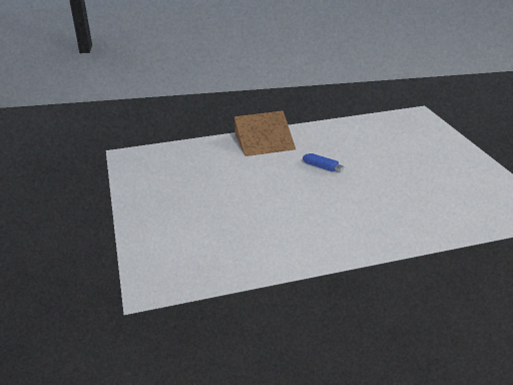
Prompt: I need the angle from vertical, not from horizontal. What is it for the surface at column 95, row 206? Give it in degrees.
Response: 90 deg.

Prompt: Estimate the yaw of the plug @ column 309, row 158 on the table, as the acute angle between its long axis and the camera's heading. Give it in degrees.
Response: 54 deg.

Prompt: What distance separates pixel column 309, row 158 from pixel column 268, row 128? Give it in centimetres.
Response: 6.7 cm.

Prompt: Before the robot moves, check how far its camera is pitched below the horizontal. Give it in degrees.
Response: 32 deg.

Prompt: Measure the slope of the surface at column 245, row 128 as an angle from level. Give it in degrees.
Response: 24 deg.

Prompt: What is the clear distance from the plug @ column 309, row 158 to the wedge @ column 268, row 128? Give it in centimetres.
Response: 2.1 cm.

